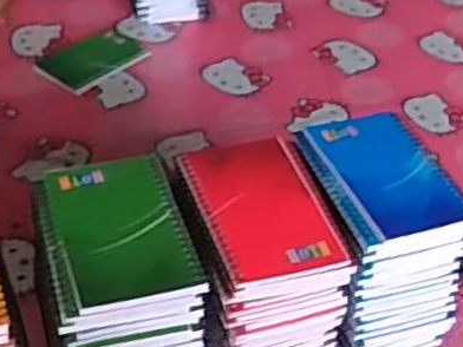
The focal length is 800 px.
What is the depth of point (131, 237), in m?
0.526
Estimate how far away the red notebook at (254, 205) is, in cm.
56.1
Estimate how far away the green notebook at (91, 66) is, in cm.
102.2
